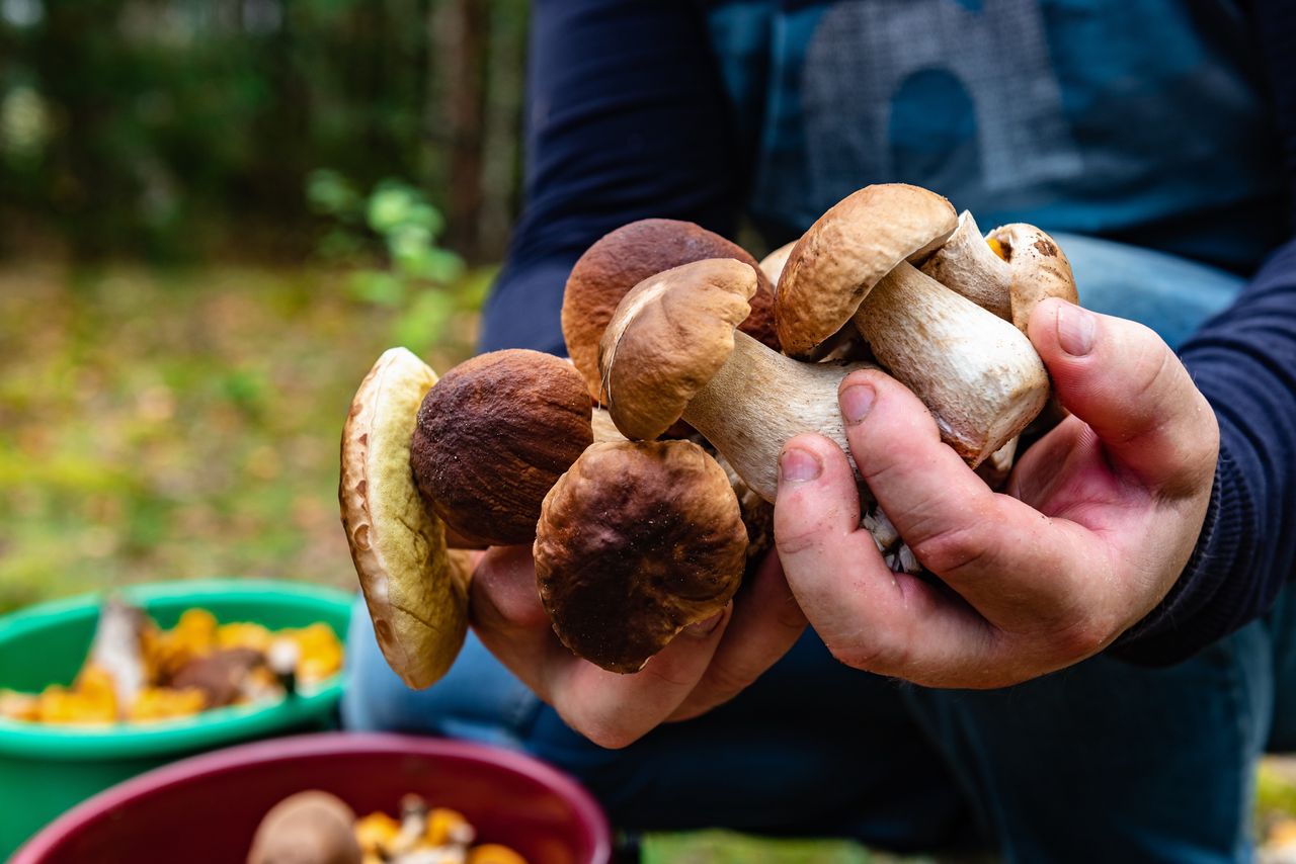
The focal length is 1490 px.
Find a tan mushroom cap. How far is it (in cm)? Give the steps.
Pixel: (401, 527)
Endpoints: (375, 364), (424, 685)
Size in pixels = √((424 − 375)² + (685 − 364)²) = 325 px
Physical size ≈ 7.3 cm
Distance from the camera = focal length × physical size ÷ size in pixels = 1490 × 7.3 ÷ 325 = 33.5 cm
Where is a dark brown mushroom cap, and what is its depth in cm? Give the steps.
Pixel: (638, 549)
Endpoints: (578, 653), (698, 446)
Size in pixels = √((698 − 578)² + (653 − 446)²) = 239 px
Physical size ≈ 4.9 cm
Distance from the camera = focal length × physical size ÷ size in pixels = 1490 × 4.9 ÷ 239 = 30.5 cm
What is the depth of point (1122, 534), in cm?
32.2
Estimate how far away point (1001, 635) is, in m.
0.320
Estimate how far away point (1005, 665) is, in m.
0.323
